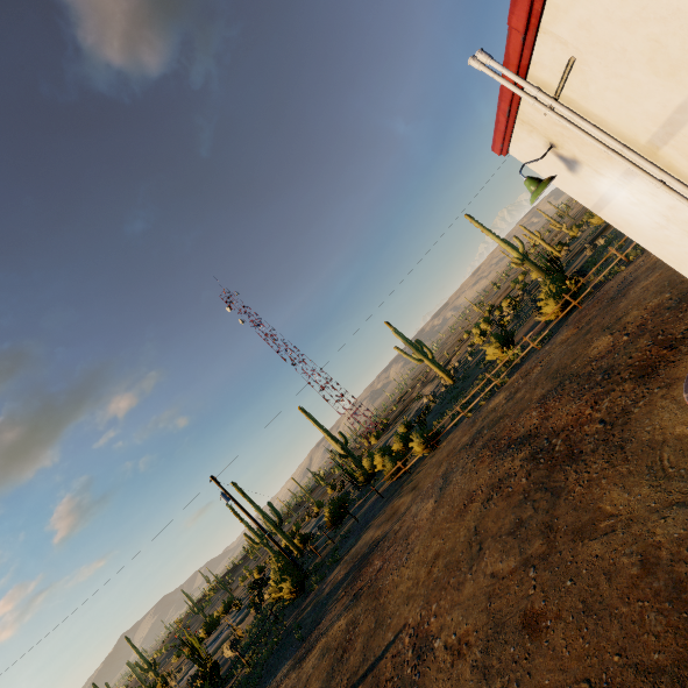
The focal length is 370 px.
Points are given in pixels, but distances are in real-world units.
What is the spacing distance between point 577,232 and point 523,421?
56523 mm

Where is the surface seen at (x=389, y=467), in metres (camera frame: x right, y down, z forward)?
(2.87, 7.64, 22.91)

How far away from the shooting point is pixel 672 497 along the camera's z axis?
4869 millimetres

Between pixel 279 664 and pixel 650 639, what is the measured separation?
15161 millimetres

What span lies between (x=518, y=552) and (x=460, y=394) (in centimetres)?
2169

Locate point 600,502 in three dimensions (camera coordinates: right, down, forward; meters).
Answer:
(4.17, 2.57, 5.95)

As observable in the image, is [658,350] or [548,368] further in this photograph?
[548,368]

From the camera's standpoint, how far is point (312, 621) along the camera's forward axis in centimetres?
1515

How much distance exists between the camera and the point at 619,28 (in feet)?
9.06

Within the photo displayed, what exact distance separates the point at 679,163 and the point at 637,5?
170cm

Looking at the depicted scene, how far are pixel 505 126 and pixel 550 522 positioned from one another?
658cm

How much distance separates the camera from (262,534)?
140ft

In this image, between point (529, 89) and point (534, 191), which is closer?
point (529, 89)

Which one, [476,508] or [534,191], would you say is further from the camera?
[476,508]

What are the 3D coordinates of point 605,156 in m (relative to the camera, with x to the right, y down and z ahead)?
(3.04, -2.17, 4.27)

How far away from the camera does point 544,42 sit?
3.41 m

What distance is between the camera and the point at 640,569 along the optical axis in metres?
4.45

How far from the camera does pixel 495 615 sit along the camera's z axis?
6066mm

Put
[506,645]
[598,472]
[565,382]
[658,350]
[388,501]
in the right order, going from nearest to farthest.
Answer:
[506,645], [598,472], [658,350], [565,382], [388,501]

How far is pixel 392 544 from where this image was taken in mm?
13773

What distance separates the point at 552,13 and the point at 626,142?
1555mm

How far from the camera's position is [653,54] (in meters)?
2.75

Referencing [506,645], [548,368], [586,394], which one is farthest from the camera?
[548,368]
